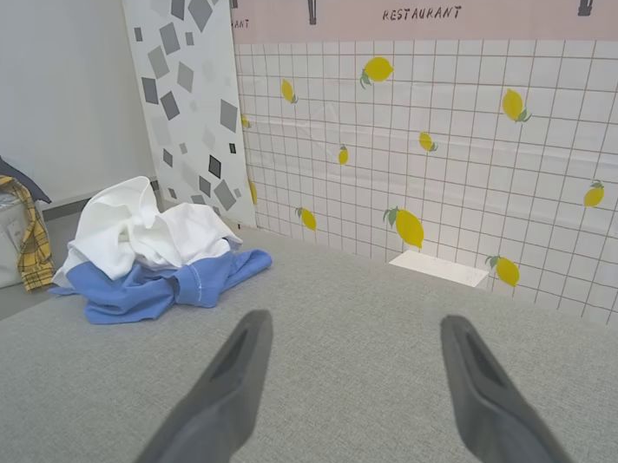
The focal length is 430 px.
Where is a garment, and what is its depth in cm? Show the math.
Position in the image: (126, 236)
Endpoints: (133, 179), (149, 268)
Apparent size = √((149 − 133)² + (268 − 179)²) = 90 px
Physical size ≈ 10.2 cm
Distance = focal length × physical size / apparent size = 430 × 10.2 / 90 = 48.7 cm
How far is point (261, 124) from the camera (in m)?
1.218
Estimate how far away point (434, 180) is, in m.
0.981
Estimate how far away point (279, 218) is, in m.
1.332
